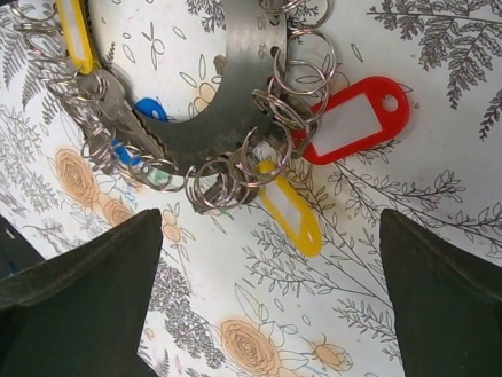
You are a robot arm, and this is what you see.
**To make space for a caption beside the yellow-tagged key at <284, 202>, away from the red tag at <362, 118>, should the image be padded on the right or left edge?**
Left.

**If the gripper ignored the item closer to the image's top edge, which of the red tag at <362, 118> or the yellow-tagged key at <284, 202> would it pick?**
The yellow-tagged key.

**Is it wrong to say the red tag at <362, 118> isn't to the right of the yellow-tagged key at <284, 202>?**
Yes.

